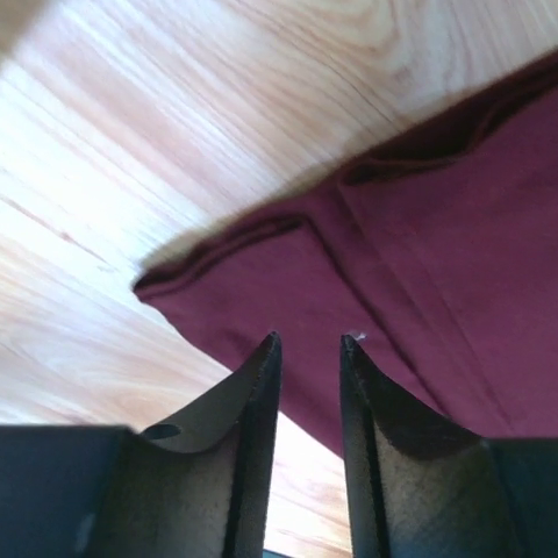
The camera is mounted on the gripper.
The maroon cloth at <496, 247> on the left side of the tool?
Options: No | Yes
No
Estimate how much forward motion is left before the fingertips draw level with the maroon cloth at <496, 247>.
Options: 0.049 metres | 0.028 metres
0.028 metres
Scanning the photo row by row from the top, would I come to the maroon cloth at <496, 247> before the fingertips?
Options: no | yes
yes
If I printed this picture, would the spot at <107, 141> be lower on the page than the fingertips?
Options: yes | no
no
